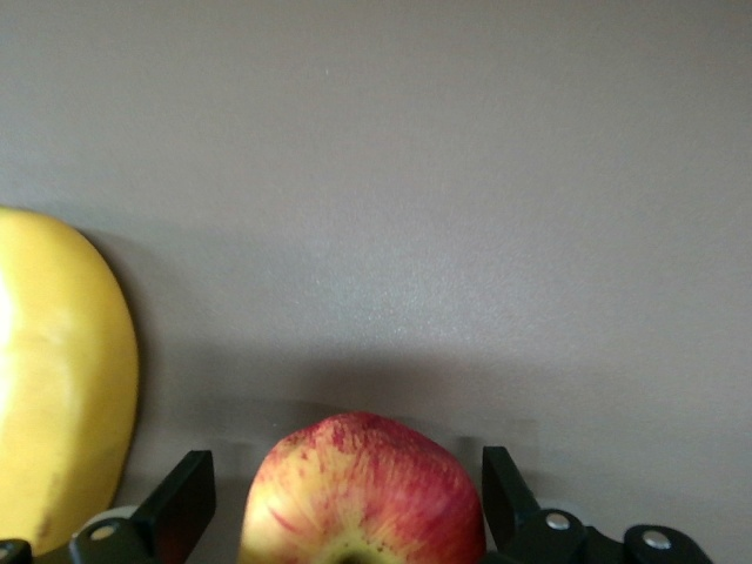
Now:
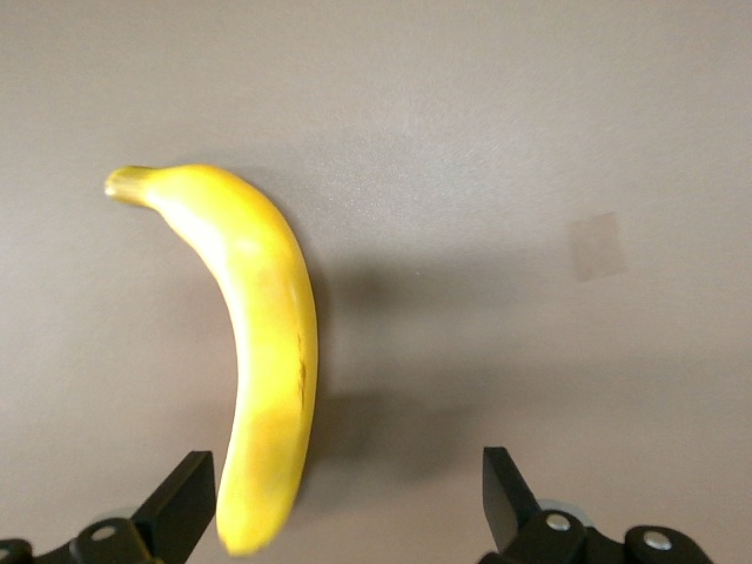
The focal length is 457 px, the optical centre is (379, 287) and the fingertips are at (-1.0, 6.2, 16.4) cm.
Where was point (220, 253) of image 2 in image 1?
[7, 330]
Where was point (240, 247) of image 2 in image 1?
[32, 328]
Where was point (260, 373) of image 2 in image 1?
out of view
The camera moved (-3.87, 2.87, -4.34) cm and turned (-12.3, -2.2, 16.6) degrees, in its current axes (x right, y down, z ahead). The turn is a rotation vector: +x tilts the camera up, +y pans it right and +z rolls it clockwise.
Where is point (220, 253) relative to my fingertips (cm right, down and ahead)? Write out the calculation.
Match in image 1: (7, 330)
Lens distortion: small
Corrected for the turn = (7, 330) rotated by (12.3, 2.2, -16.6) degrees = (55, 330)
Shift in x = 55 - 220 = -165 px
Pixels from centre = 55 - 379 = -324 px
Depth = (focal length × move right - pixels from centre × move ahead) / shift = (457 × (-3.87) - (-324) × (-4.34)) / (-165) = (-1768.59 - 1406.16) / (-165) = -3174.75 / (-165) = 19.2 cm
Right of the camera = (x - centre x) × depth / focal length = (220 - 379) × 19.2 / 457 = -6.7 cm
Down from the camera = (y - centre y) × depth / focal length = (253 - 287) × 19.2 / 457 = -1.4 cm
From the fingertips = (right, down, depth) - fingertips = (-6.7, -1.4, 19.2) - (-1.0, 6.2, 16.4) = (-5.7, -7.6, 2.8) cm
Would the fingertips close on that exact spot? no
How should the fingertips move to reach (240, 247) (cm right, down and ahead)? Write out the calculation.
Match in image 1: (32, 328)
Lens distortion: small
Corrected for the turn = (32, 328) rotated by (12.3, 2.2, -16.6) degrees = (76, 322)
Shift in x = 76 - 240 = -164 px
Pixels from centre = 76 - 379 = -303 px
Depth = (focal length × move right - pixels from centre × move ahead) / shift = (457 × (-3.87) - (-303) × (-4.34)) / (-164) = (-1768.59 - 1315.02) / (-164) = -3083.61 / (-164) = 18.8 cm
Right of the camera = (x - centre x) × depth / focal length = (240 - 379) × 18.8 / 457 = -5.7 cm
Down from the camera = (y - centre y) × depth / focal length = (247 - 287) × 18.8 / 457 = -1.6 cm
From the fingertips = (right, down, depth) - fingertips = (-5.7, -1.6, 18.8) - (-1.0, 6.2, 16.4) = (-4.7, -7.8, 2.4) cm
Would the fingertips close on that exact spot? no
